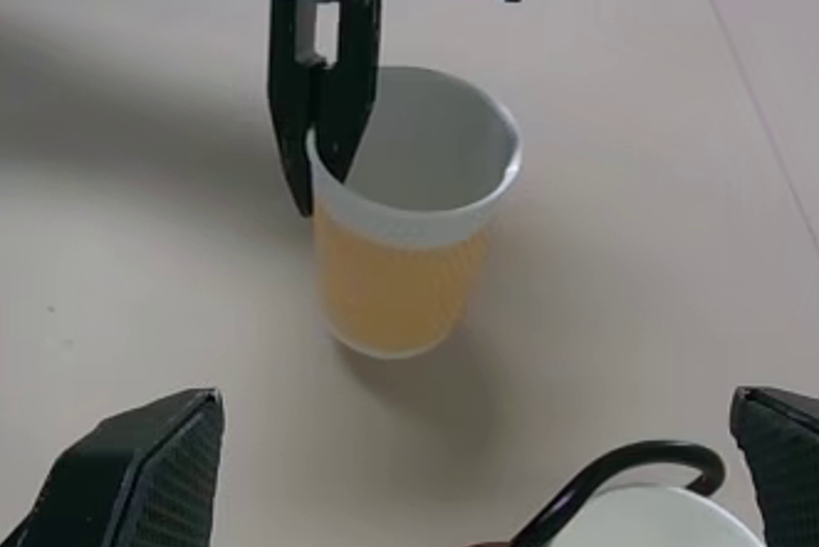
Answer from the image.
- How much length does the tan-yellow tapered paper cup have?
- 4.2 inches
- What width must the gripper clear to close on the tan-yellow tapered paper cup?
- 2.5 inches
- What depth would a depth sensor at the camera report for the tan-yellow tapered paper cup?
- 12.5 inches
